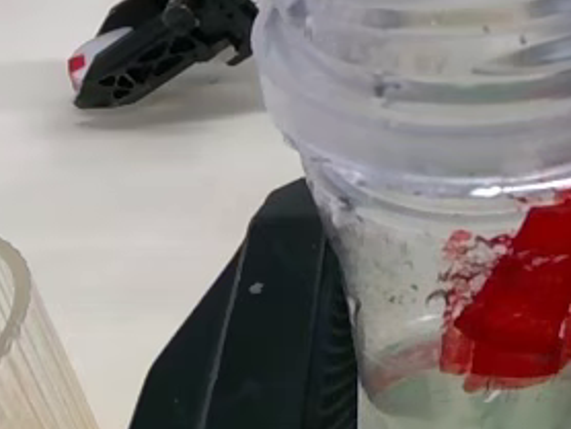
Of the spot at (539, 382) and the spot at (161, 107), nearest the camera position is the spot at (539, 382).
Along the camera's viewing axis, the spot at (516, 411) is 8 centimetres out.
The spot at (231, 321) has a depth from the camera of 7 centimetres.
The spot at (319, 308) sits 7 centimetres from the camera.
The distance from the camera to the spot at (569, 409) is 8 centimetres.
Along the camera's viewing axis, the spot at (514, 249) is 7 centimetres out.
